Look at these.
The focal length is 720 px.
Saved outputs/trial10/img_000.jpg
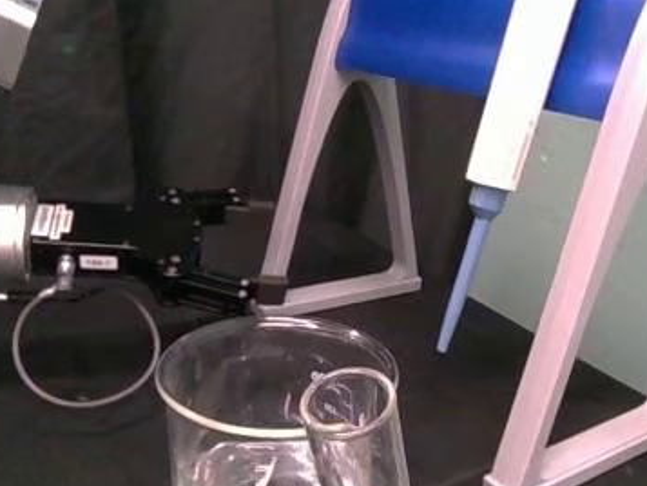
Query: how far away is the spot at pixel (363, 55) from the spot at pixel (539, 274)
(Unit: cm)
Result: 56.8 centimeters.
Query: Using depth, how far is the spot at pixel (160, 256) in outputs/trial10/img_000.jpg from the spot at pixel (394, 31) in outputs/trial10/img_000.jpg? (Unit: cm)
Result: 22.7 centimeters.
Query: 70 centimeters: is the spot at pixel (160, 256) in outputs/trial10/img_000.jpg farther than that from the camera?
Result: No.
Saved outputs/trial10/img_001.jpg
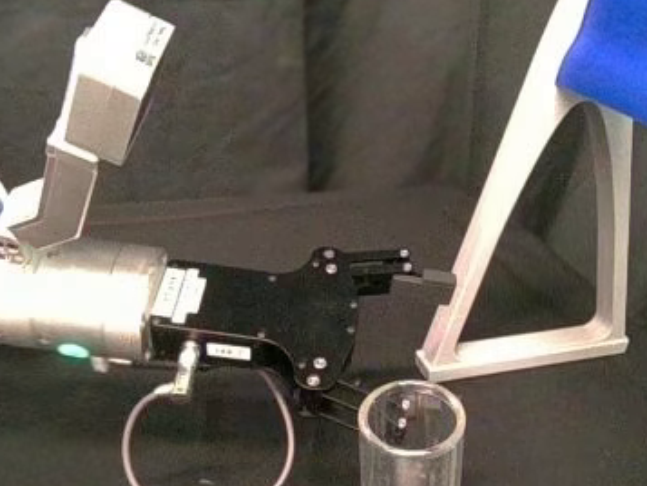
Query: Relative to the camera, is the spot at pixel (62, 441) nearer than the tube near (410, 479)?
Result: No.
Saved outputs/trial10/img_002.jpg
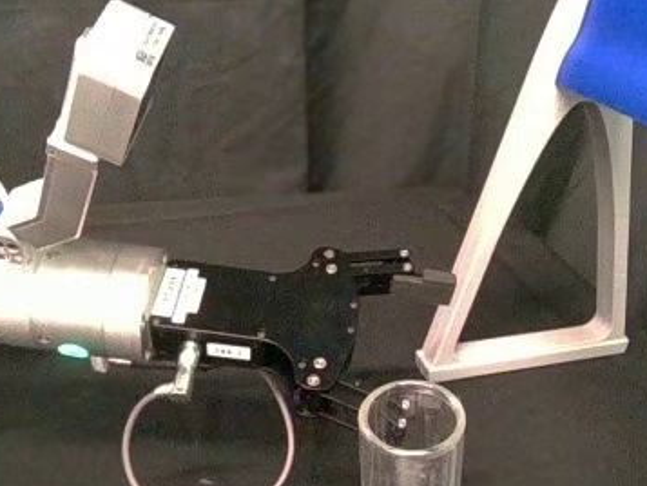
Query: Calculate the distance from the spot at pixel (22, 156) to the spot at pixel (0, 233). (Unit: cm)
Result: 47.7 centimeters.
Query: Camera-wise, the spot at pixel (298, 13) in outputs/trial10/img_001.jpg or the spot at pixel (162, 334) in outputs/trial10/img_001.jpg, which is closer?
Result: The spot at pixel (162, 334) in outputs/trial10/img_001.jpg.
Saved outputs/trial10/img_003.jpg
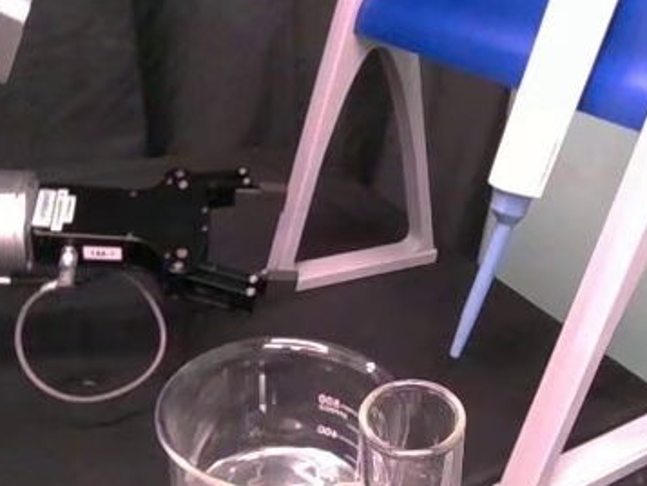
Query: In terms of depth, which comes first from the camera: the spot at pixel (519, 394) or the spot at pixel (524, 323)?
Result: The spot at pixel (519, 394).
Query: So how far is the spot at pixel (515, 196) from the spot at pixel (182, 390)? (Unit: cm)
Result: 19.1 centimeters.
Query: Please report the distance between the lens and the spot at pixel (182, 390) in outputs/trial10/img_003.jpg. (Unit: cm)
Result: 28.3 centimeters.
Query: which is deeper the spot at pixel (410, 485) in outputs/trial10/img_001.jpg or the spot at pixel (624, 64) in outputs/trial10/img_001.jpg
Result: The spot at pixel (624, 64) in outputs/trial10/img_001.jpg.
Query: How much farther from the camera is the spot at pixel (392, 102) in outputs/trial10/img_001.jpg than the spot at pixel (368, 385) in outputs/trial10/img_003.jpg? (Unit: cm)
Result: 49.4 centimeters.
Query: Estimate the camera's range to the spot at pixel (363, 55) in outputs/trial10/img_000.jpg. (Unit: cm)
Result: 53.2 centimeters.
